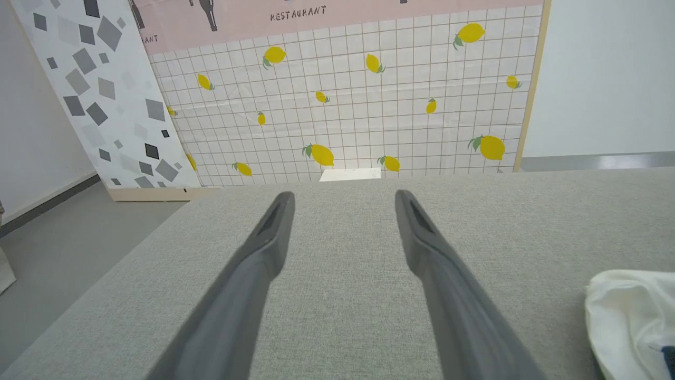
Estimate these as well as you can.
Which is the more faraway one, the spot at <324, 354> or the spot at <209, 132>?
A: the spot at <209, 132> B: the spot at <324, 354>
A: the spot at <209, 132>
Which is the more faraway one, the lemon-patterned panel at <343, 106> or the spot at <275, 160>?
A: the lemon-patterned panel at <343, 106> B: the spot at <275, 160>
B: the spot at <275, 160>
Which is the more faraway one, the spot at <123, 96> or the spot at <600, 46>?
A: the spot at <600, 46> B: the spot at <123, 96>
B: the spot at <123, 96>
